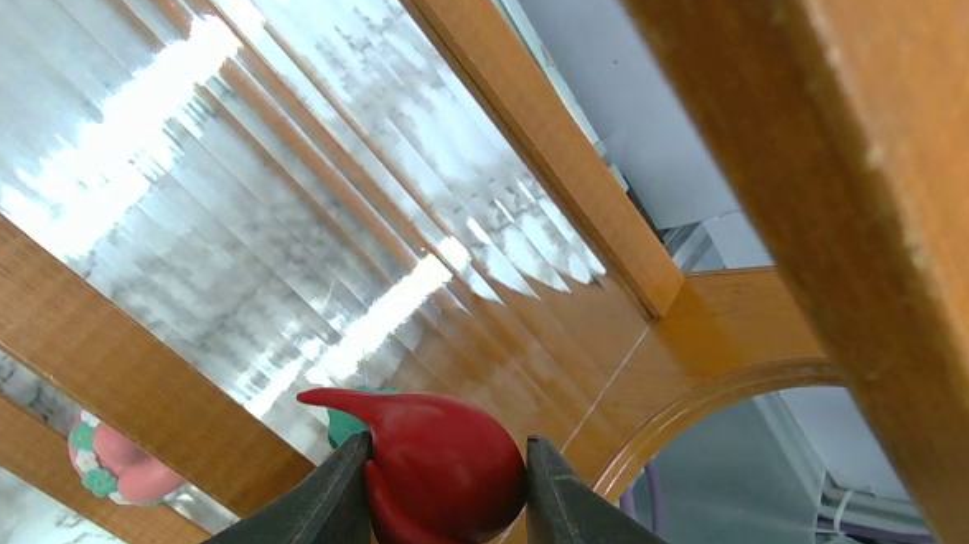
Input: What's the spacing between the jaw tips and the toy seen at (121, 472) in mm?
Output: Distance is 124 mm.
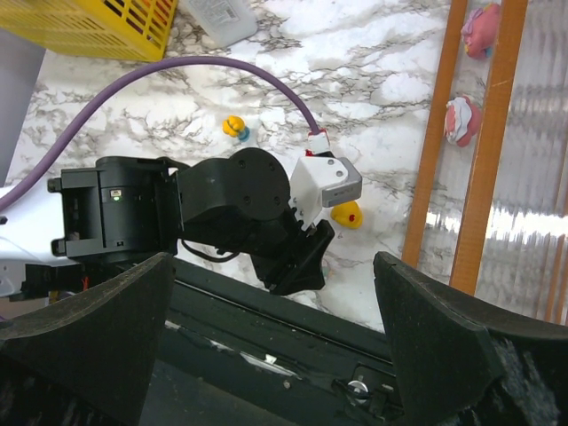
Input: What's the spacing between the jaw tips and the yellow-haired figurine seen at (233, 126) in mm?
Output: Distance is 393 mm.
